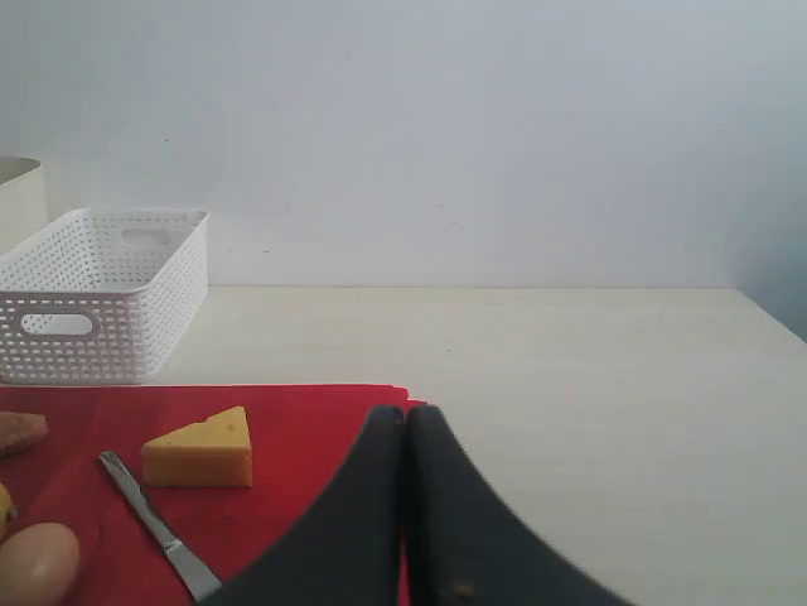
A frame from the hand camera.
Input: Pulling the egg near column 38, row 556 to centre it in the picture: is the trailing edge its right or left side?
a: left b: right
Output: a
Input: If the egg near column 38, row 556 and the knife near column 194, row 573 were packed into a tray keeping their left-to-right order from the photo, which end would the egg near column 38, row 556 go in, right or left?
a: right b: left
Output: b
